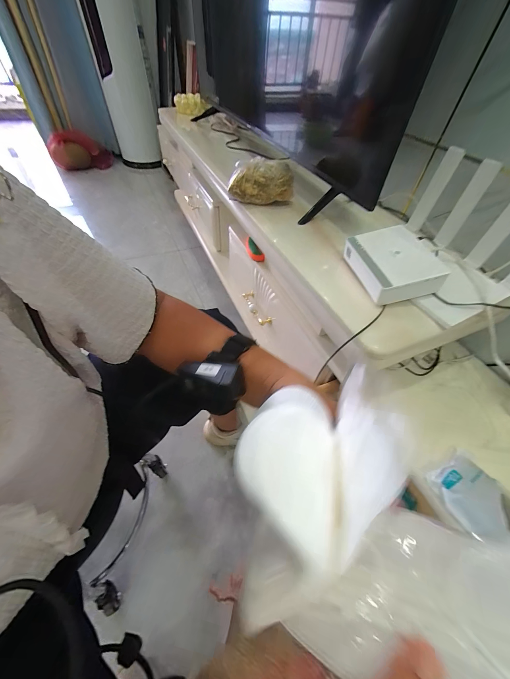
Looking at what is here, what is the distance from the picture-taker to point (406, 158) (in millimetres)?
589

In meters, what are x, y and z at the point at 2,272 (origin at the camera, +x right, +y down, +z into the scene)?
(-0.152, -0.040, 0.152)

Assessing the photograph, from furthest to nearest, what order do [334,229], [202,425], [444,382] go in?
1. [202,425]
2. [334,229]
3. [444,382]

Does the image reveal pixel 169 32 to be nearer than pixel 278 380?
No

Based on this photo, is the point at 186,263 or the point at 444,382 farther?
the point at 186,263

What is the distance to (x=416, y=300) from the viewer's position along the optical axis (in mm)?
404

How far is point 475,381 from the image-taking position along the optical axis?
0.50 meters

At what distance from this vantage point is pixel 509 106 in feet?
1.36

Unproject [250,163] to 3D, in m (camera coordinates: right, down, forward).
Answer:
(-0.009, -0.398, 0.569)

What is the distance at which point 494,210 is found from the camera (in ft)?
1.51

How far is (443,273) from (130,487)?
65.2cm

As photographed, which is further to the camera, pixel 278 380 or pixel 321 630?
pixel 278 380

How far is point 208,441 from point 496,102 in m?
0.93

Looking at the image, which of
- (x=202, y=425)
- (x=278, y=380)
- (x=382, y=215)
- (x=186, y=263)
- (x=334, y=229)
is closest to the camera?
(x=278, y=380)

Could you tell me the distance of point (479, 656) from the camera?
130 mm

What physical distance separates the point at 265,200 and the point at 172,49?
1.75 metres

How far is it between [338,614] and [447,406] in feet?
1.41

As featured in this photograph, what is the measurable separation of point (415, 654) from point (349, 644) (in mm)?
36

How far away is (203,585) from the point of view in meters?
0.54

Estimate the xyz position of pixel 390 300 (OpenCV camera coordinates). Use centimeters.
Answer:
(21.3, -6.1, 39.7)

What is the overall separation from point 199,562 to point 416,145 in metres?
1.05

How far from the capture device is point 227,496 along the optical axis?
677 mm

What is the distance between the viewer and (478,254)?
1.414 feet
